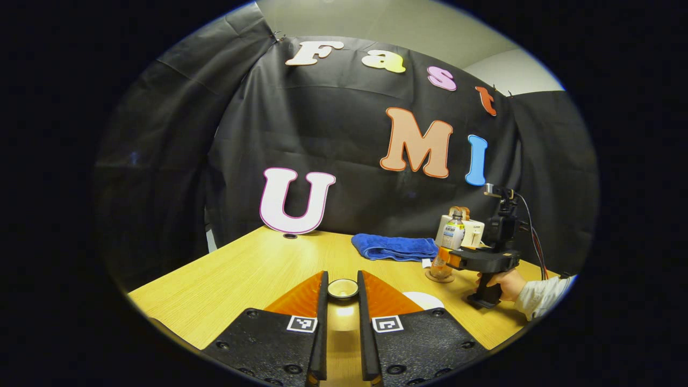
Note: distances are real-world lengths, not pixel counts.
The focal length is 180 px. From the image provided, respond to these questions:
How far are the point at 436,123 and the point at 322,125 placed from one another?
52.4 centimetres

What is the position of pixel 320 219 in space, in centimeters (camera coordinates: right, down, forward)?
(-8.7, 9.4, 66.8)

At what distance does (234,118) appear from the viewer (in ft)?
1.84

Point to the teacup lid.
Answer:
[343, 289]

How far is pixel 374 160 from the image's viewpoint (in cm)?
68.4

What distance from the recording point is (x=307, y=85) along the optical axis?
2.108 feet

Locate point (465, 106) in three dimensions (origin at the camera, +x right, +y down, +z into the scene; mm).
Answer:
(684, -580, 640)

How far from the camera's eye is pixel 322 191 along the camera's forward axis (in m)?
0.69

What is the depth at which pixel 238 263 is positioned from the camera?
324 millimetres

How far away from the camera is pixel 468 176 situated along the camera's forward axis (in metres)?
0.66

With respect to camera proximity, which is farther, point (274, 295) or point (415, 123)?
point (415, 123)

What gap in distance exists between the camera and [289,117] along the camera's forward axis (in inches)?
25.79

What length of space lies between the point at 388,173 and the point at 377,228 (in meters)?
0.27

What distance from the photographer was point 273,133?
2.144 ft

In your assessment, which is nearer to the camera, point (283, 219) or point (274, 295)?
point (274, 295)

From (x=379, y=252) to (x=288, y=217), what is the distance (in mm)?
382

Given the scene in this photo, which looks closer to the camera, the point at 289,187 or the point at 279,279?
the point at 279,279

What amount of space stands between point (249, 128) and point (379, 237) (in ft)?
2.45
